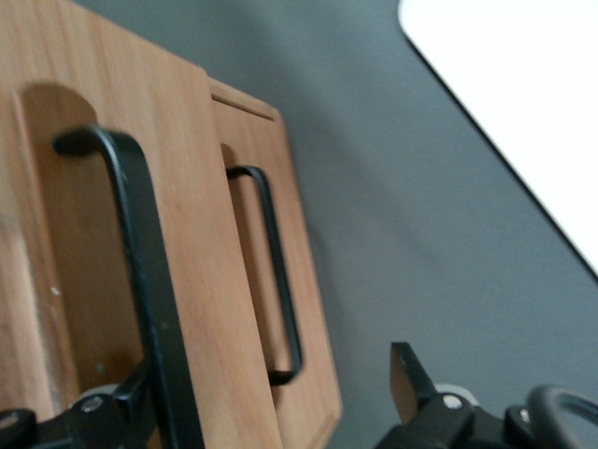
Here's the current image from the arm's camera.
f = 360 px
Measured from the camera, the spot at pixel (297, 404) is 30.4 cm away.
Between the spot at pixel (355, 427) and the spot at pixel (7, 192), the one that lies farther from the camera is the spot at pixel (355, 427).
From the look of it, the spot at pixel (21, 158) is 12.8 cm from the camera.
The distance from the camera to the spot at pixel (411, 186) is 34.9 cm.
